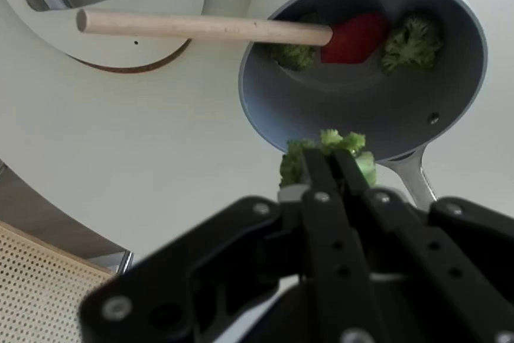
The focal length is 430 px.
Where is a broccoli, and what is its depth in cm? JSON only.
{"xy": [415, 43], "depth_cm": 42.8}
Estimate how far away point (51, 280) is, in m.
1.189
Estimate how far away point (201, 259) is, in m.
0.098
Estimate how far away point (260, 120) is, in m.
0.410
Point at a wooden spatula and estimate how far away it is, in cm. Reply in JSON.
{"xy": [349, 40], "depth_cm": 39.2}
